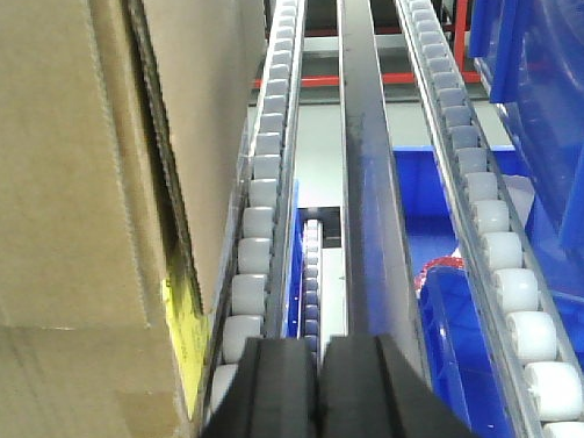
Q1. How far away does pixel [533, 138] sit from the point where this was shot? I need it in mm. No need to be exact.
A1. 455 millimetres

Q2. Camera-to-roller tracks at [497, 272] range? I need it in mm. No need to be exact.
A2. 346 millimetres

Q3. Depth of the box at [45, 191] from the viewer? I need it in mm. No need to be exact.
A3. 180 millimetres

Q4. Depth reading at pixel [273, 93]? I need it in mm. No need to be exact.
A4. 594 millimetres

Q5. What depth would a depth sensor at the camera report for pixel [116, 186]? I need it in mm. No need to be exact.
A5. 181 millimetres

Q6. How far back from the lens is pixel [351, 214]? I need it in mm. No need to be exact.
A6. 406 millimetres

